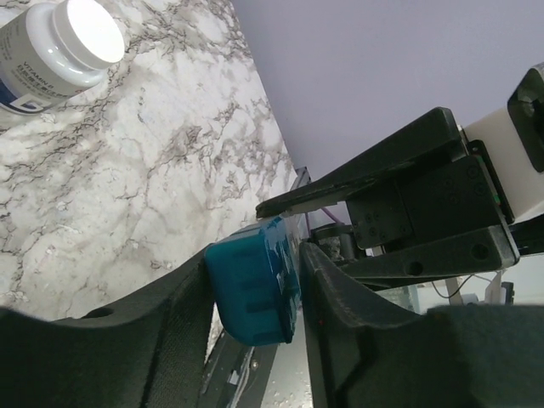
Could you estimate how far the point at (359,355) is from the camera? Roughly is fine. 5 centimeters
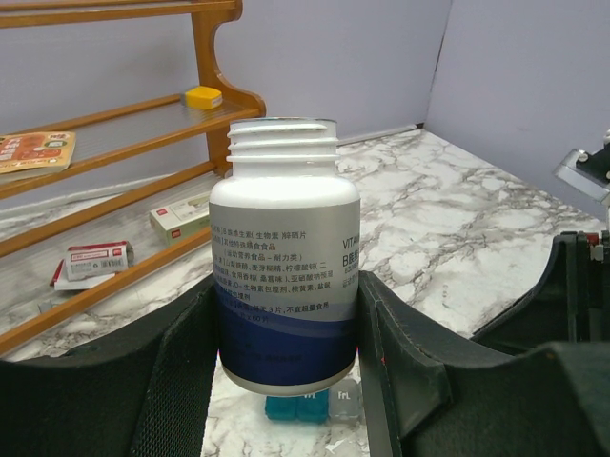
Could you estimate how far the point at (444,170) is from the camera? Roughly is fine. 77 centimeters
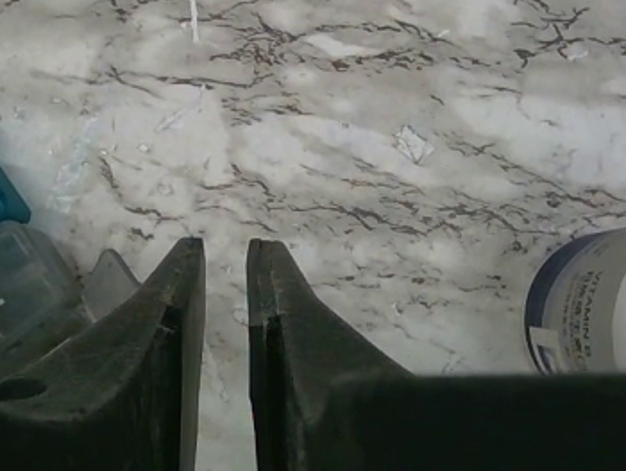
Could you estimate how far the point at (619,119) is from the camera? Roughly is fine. 21 centimeters
